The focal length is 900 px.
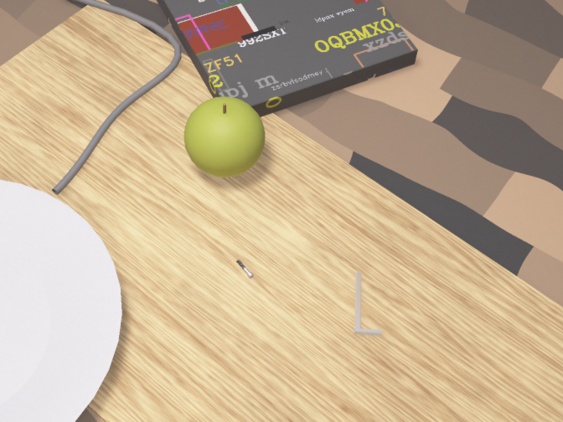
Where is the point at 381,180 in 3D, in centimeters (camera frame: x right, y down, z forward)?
(8.5, -2.6, 76.9)

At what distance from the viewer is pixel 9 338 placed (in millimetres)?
662

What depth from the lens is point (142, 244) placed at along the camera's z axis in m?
0.718

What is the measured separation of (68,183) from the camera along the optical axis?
0.744m

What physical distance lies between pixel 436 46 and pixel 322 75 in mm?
131

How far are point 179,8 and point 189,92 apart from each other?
0.088 m

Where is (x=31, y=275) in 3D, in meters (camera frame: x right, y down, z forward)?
(-0.192, 0.050, 0.692)

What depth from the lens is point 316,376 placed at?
2.170 ft

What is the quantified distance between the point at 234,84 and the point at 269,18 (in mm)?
89

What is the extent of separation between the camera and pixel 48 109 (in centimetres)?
79.1

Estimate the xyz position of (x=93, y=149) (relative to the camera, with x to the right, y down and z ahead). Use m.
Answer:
(-0.160, -0.052, 0.764)

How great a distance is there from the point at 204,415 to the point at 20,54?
391 mm

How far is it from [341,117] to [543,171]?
181 mm

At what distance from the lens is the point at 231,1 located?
0.849m

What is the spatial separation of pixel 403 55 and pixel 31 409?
1.460 feet

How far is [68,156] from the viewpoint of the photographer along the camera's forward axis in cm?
76.3

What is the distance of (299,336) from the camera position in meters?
0.679

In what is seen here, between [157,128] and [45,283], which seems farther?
[157,128]

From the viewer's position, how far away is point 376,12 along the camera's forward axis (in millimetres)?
850
